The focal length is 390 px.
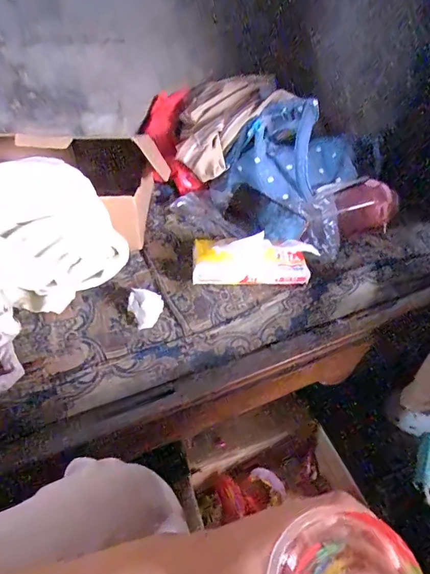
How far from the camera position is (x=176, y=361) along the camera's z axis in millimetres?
533

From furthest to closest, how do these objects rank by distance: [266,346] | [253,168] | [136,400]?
1. [253,168]
2. [266,346]
3. [136,400]

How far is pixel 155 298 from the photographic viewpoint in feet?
1.848

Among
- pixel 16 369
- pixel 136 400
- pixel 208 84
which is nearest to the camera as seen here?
pixel 16 369

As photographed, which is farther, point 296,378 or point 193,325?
point 296,378

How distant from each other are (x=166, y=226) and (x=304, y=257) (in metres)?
0.258

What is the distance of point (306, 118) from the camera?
0.720 metres

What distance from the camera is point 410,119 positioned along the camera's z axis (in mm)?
741

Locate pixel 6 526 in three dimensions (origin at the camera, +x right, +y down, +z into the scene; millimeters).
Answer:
(-159, 183, 302)

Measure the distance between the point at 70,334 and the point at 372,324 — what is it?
461 mm

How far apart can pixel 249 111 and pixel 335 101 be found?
158 millimetres

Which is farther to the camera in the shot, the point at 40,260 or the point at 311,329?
the point at 311,329

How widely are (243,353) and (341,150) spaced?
1.470ft

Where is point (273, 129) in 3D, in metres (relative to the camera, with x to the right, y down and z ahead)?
(0.110, -0.294, 0.738)

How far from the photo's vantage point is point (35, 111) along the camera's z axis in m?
0.756

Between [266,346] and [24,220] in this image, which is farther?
[266,346]

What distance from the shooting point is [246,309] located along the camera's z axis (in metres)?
0.580

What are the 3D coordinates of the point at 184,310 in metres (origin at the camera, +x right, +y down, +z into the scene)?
(-0.045, 0.035, 0.576)

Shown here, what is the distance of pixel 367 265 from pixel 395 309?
8.4 cm

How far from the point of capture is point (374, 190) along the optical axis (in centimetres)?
72.5

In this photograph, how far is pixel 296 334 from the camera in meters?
0.593

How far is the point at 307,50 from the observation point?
0.834m

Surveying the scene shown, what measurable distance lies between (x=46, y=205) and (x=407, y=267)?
1.887ft
